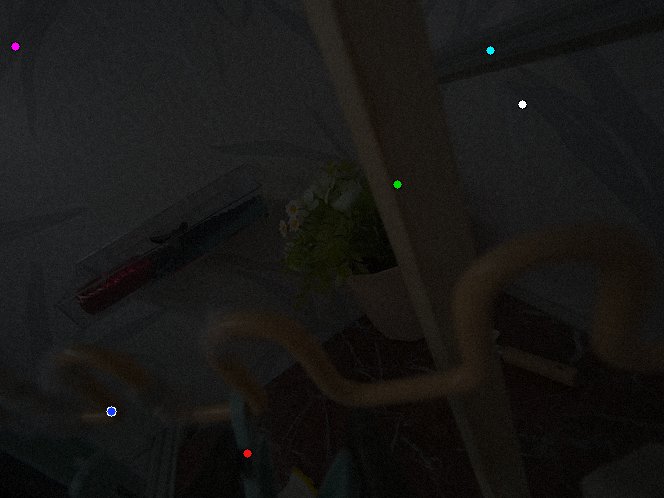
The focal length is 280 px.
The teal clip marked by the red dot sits 0.071 meters from the camera.
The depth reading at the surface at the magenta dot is 0.345 meters.
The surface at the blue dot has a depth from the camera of 0.090 meters.
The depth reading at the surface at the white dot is 0.390 meters.
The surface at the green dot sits 0.082 meters from the camera.
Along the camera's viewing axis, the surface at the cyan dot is 0.365 meters out.
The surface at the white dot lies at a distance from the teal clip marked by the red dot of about 0.466 meters.
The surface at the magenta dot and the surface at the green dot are 0.595 meters apart.
